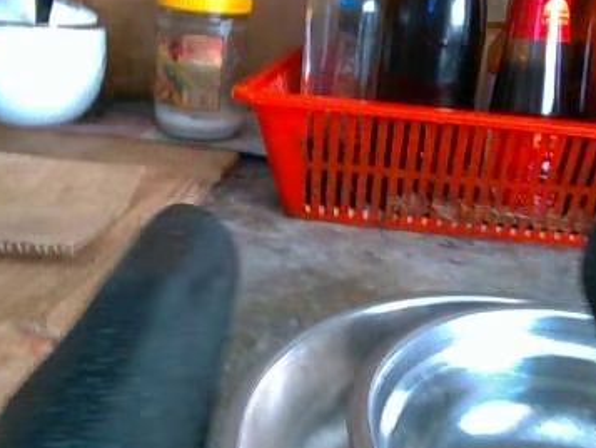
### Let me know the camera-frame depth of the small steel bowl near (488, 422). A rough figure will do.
9in

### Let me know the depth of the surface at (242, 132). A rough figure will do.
22in

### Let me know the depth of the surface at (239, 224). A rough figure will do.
16in

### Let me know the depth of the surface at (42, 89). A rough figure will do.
21in

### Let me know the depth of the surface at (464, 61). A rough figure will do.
16in

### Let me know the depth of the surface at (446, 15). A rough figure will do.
16in

